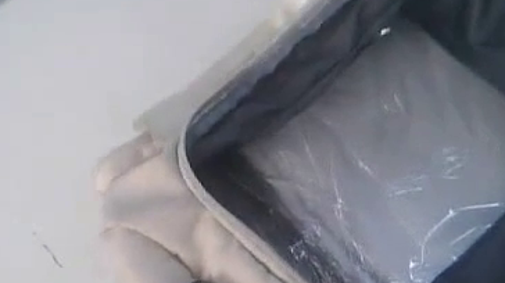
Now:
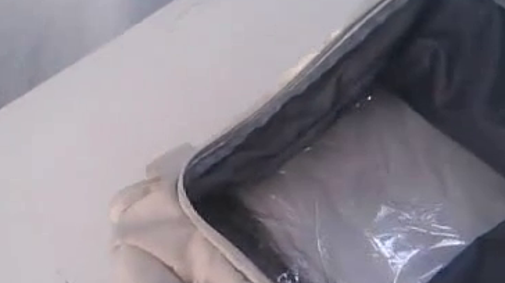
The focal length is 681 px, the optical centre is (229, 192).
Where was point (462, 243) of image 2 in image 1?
[500, 205]
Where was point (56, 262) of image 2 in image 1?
[30, 223]
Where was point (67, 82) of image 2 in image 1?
[26, 6]
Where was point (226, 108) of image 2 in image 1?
[215, 38]
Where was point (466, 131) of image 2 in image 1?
out of view
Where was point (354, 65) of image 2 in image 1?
out of view
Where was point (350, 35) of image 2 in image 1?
out of view
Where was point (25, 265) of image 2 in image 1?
out of view
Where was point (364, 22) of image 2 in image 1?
out of view
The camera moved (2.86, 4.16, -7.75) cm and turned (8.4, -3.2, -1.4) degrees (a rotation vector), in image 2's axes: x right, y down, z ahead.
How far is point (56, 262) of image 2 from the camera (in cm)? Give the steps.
Match in image 1: (30, 223)
Lens distortion: small
Without the rotation = (30, 223) rotated by (-8.4, 3.2, 1.4) degrees = (66, 319)
Parallax in y = 319 - 262 = 57 px
Pixels from centre = 319 - 192 = 127 px
Depth = (focal length * move down - pixels from centre * move ahead) / parallax = (681 * 4.16 - 127 * (-7.75)) / 57 = (2832.96 - (-984.25)) / 57 = 3817.21 / 57 = 67.0 cm
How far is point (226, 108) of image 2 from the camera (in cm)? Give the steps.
Match in image 1: (215, 38)
Lens distortion: small
Without the rotation = (215, 38) rotated by (-8.4, 3.2, 1.4) degrees = (255, 140)
Parallax in y = 140 - 108 = 32 px
Pixels from centre = 140 - 192 = -52 px
Depth = (focal length * move down - pixels from centre * move ahead) / parallax = (681 * 4.16 - (-52) * (-7.75)) / 32 = (2832.96 - 403) / 32 = 2429.96 / 32 = 75.9 cm
